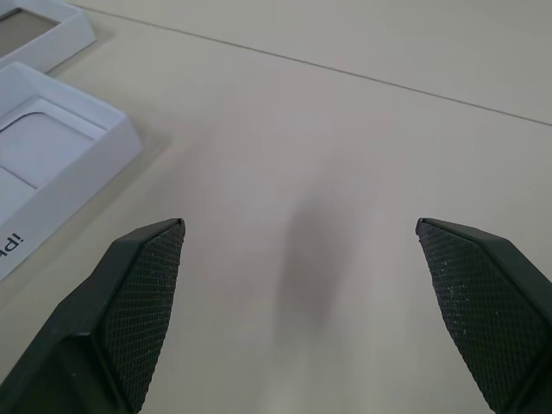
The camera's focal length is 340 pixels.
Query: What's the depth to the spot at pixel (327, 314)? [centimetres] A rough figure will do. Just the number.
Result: 14
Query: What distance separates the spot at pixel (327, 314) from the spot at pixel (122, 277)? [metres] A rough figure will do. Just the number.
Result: 0.10
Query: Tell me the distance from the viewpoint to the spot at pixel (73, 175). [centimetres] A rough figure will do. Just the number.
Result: 17
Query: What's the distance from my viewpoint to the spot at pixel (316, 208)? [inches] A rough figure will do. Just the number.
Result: 7
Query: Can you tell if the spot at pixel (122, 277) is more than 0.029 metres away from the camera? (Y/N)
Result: Y
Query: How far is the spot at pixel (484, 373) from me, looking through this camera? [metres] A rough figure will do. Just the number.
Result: 0.07
